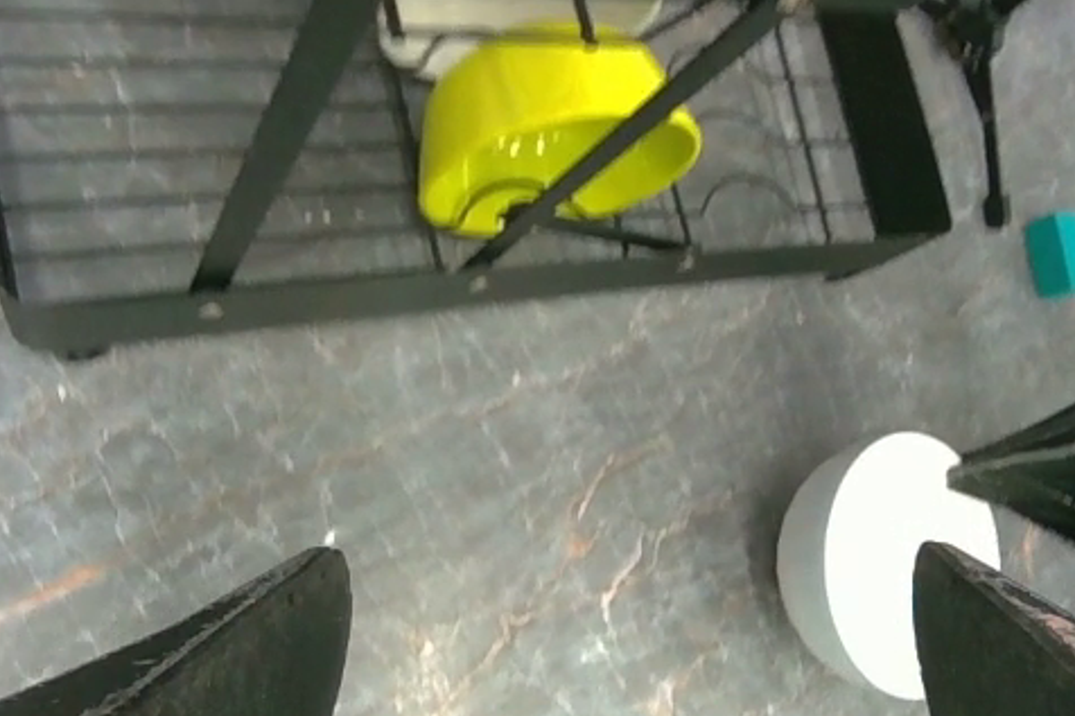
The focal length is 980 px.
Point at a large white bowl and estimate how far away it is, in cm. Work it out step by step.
Position in the image: (879, 507)
Opposite edges: (820, 661), (947, 448)
Apparent size = √((947 - 820)² + (661 - 448)²) = 248 px
Real size ≈ 11.7 cm
Distance = focal length · real size / apparent size = 980 · 11.7 / 248 = 46.2 cm
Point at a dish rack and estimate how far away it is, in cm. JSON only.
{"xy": [188, 107], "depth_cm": 38.0}
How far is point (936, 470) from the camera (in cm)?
45.8
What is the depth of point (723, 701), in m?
0.453
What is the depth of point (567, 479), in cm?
43.5
